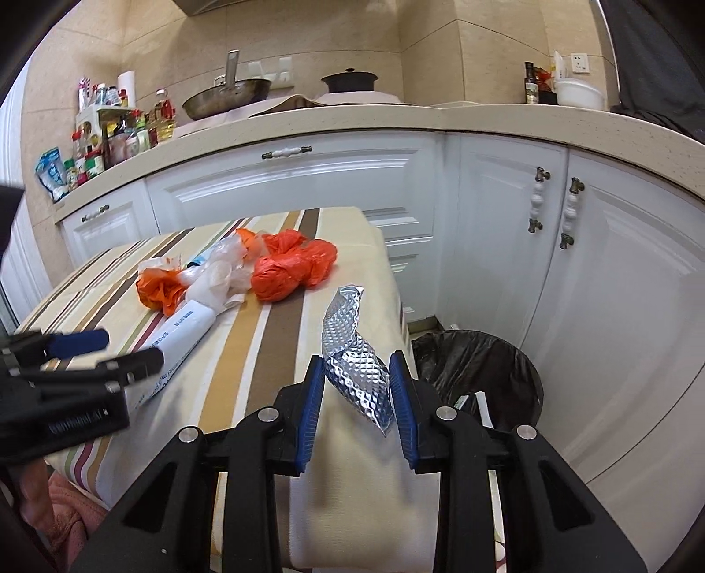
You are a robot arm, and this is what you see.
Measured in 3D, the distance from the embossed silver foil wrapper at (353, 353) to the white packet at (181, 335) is 0.136 m.
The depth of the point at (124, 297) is 0.274 m.
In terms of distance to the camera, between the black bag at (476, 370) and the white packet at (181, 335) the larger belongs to the black bag.
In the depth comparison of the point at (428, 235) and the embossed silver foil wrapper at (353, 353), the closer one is the embossed silver foil wrapper at (353, 353).
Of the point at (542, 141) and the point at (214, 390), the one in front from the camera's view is the point at (214, 390).
